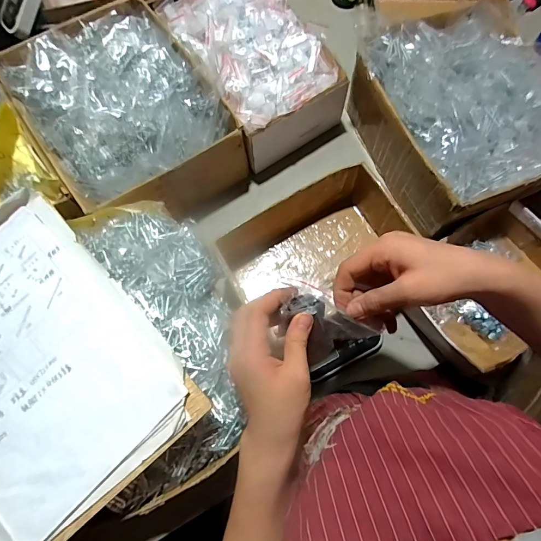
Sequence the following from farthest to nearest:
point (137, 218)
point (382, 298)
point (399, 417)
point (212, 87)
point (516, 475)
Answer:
point (212, 87) → point (137, 218) → point (382, 298) → point (399, 417) → point (516, 475)

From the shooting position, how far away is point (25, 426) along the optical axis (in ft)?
1.223

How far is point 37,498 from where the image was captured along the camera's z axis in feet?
1.151

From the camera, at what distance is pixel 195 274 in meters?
0.460

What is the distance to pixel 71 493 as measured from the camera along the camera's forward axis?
1.143 feet

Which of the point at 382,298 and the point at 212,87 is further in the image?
the point at 212,87

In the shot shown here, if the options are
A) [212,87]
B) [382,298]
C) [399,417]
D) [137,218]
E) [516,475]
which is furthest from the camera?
[212,87]

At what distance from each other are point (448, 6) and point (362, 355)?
579 mm

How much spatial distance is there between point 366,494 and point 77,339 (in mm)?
314

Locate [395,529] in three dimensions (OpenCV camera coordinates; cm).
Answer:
(8.2, 17.1, 22.8)

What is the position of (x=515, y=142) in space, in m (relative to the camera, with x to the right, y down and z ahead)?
(0.356, -0.184, 0.522)

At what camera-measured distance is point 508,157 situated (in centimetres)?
51.3

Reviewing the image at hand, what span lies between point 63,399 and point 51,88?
44.5cm

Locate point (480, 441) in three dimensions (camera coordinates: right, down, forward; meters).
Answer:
(0.147, 0.120, 0.242)

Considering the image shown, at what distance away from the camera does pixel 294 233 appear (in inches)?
22.86

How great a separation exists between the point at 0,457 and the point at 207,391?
20.1cm

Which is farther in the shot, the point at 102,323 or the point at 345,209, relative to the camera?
the point at 345,209

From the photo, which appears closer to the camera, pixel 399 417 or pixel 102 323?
pixel 399 417

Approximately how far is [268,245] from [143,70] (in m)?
0.325

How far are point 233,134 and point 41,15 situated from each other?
366mm

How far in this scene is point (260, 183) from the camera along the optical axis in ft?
2.151

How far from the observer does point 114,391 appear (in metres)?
0.368

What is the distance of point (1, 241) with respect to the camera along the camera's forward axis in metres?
0.430
